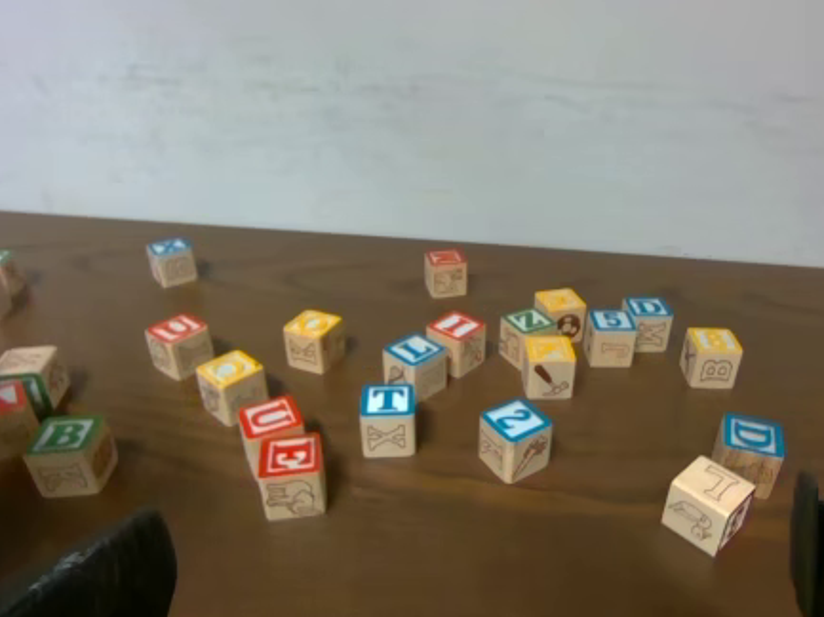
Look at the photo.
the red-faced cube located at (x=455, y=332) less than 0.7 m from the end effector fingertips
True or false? True
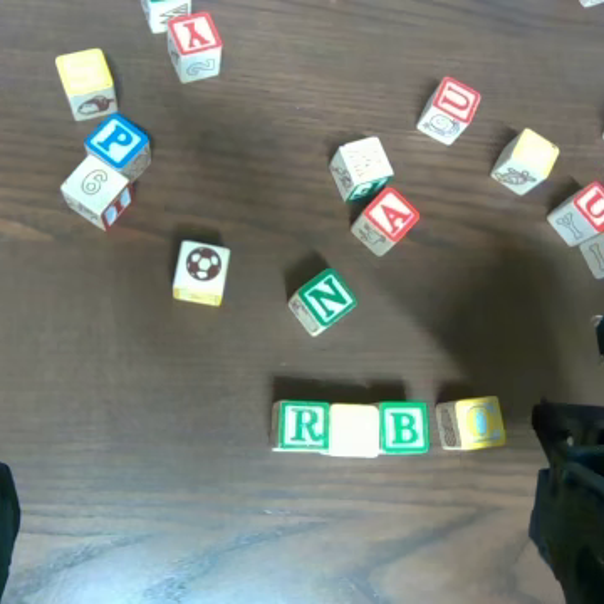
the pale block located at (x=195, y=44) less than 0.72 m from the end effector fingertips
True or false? True
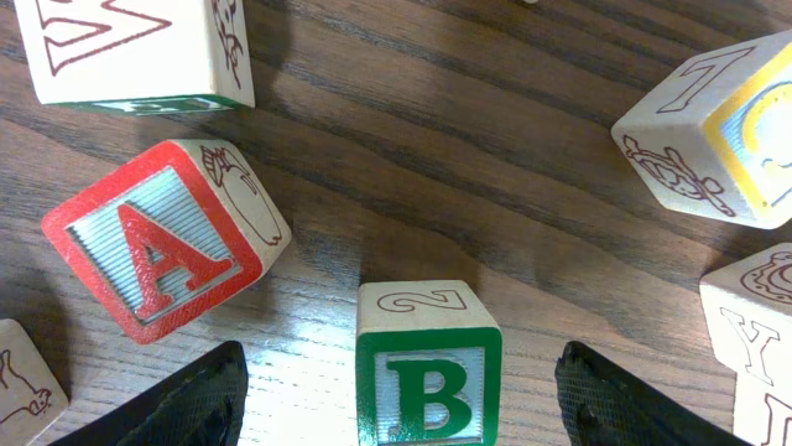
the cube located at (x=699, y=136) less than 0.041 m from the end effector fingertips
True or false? False
